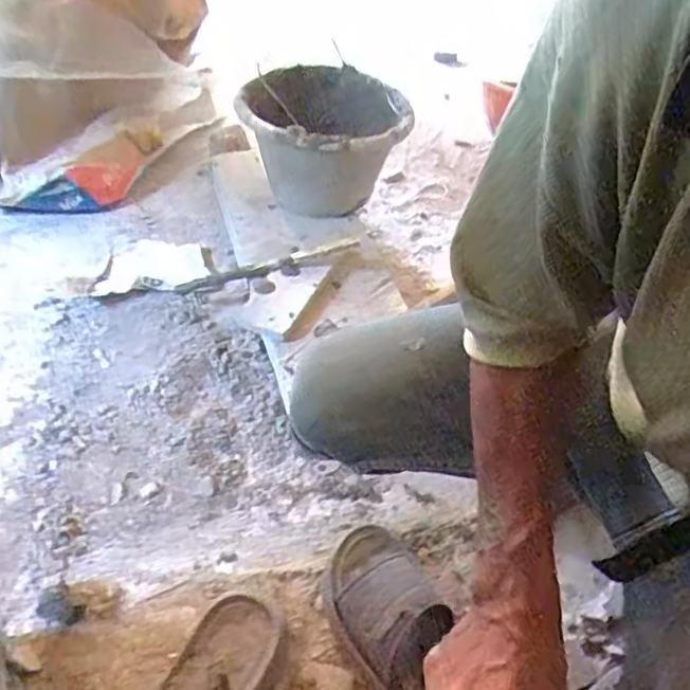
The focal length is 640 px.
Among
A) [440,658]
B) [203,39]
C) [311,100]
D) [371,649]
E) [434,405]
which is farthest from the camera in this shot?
[203,39]

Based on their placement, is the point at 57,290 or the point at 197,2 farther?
the point at 197,2

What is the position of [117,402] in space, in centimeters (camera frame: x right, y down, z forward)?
(-30.4, 7.7, 85.6)

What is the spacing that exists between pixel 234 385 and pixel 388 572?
333 mm

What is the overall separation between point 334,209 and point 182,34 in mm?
528

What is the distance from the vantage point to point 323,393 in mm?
538

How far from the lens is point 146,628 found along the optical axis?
668mm

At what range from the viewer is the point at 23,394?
2.843ft

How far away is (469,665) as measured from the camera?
0.387 m

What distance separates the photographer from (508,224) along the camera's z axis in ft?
1.266

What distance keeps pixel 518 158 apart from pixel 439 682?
0.313 metres

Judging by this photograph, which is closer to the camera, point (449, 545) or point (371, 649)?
point (371, 649)

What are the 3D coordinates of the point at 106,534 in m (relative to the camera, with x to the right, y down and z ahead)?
(-0.273, 0.217, 0.732)

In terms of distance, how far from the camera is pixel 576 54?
0.279 metres

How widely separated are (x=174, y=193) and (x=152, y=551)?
66.4 centimetres

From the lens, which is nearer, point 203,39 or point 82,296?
point 82,296

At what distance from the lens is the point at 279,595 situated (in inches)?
27.24

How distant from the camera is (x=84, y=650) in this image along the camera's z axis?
25.56 inches

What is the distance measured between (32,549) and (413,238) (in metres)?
0.765

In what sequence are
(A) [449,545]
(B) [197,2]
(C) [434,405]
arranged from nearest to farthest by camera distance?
(C) [434,405] < (A) [449,545] < (B) [197,2]

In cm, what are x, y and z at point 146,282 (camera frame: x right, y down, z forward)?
(-31.0, -9.8, 100.0)

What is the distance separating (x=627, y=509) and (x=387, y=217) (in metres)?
0.784

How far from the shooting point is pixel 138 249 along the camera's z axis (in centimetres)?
105.9
